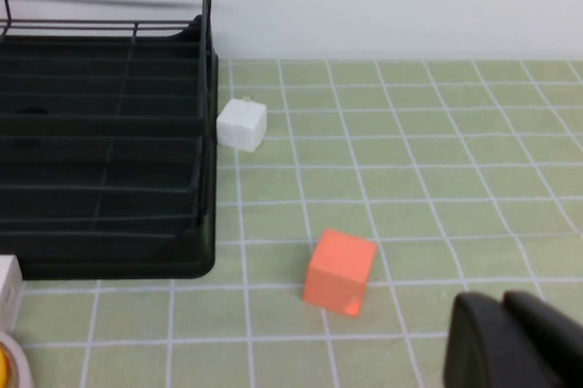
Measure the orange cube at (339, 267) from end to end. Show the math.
Actual size ~ 4.9 cm
Endpoints: (329, 309), (349, 234)
Size in the image = sqrt((349 - 329)**2 + (309 - 234)**2) = 78 px
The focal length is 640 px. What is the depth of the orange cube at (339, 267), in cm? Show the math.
Depth = focal length * actual size / size in the image = 640 * 4.9 / 78 = 40.2 cm
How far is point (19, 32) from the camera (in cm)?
63.8
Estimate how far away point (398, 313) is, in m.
0.41
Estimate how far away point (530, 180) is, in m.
0.52
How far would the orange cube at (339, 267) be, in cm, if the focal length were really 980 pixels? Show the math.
Depth = focal length * actual size / size in the image = 980 * 4.9 / 78 = 61.6 cm
